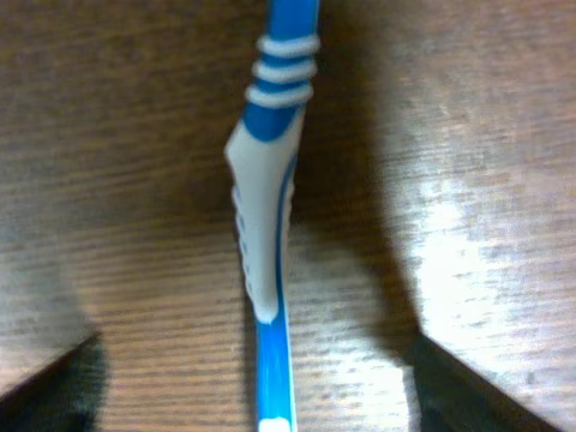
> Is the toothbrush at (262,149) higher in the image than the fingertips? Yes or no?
Yes.
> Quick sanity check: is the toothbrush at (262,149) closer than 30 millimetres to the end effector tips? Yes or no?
No.
